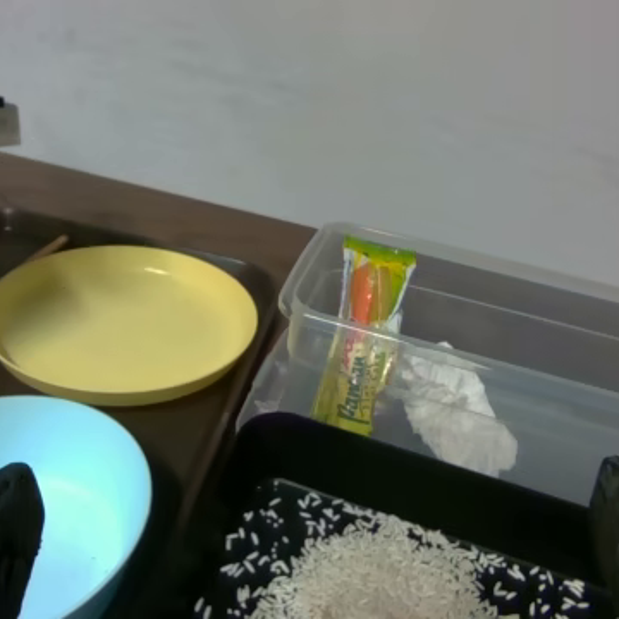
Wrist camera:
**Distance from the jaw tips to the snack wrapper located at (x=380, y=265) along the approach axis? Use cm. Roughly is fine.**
26

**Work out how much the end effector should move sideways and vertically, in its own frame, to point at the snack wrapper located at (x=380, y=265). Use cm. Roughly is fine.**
right 5; down 5

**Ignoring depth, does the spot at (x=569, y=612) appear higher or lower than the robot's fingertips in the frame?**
lower

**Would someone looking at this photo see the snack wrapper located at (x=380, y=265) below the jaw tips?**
no

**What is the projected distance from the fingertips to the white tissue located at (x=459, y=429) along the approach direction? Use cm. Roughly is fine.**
20

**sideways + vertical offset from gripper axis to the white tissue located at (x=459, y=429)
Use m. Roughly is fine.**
right 0.09; down 0.13

